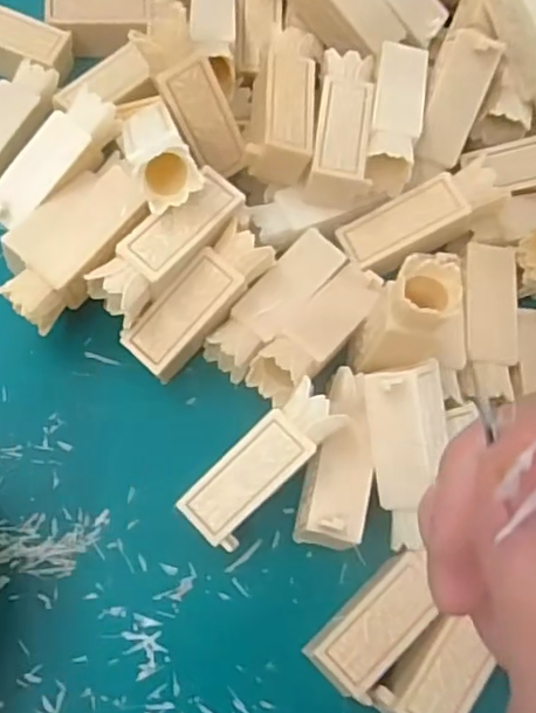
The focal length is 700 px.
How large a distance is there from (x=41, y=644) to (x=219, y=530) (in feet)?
0.233

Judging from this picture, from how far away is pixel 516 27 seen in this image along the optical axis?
0.956ft

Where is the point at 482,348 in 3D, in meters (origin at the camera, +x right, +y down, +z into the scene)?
(0.077, -0.001, 0.273)

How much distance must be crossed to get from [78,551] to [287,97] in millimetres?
186

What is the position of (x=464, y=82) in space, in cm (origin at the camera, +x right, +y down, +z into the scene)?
(7.2, -10.3, 28.7)

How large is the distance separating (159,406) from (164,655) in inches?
3.51

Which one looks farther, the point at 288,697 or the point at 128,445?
the point at 128,445

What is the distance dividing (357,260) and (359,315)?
0.028 metres

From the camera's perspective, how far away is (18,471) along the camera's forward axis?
0.240 metres

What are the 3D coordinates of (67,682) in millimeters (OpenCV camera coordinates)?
(-66, 108, 215)

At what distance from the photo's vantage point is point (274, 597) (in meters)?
0.239

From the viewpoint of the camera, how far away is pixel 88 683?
0.216 meters

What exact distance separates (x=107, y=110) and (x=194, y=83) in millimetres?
34

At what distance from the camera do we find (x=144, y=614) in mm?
229

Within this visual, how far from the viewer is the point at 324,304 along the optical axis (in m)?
0.263

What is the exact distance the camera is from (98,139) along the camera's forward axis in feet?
0.877

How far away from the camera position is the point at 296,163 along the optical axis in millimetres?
273

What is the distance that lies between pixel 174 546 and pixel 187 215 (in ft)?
0.383

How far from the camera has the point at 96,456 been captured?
24.9 centimetres
